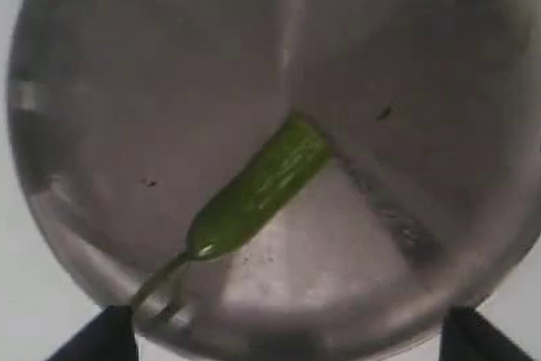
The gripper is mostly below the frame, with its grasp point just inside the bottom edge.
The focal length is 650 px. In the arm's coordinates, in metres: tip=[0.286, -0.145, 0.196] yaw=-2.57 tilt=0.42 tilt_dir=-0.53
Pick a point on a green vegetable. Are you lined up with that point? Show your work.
Green vegetable: at (297, 152)
Spot straight below the gripper: (364, 257)
Gap right in the image ≈ -0.027 m
Gap up in the image ≈ 0.047 m
Image right, in the arm's axes = (cos(yaw), sin(yaw)) = (cos(-2.57), sin(-2.57)) = (-0.841, -0.541)
Image up, in the arm's axes = (-sin(yaw), cos(yaw)) = (0.541, -0.841)
Move = gap right · image right + gap up · image up = -0.027 · (-0.841, -0.541) + 0.047 · (0.541, -0.841) = (0.048, -0.025) m
Target = tip + move = (0.286, -0.145) + (0.048, -0.025) = (0.334, -0.170) m
Length of the move = √(0.048² + (-0.025)²) = 0.054 m
Lined up (within 0.02 m)? 0.054 ≥ 0.02, so no
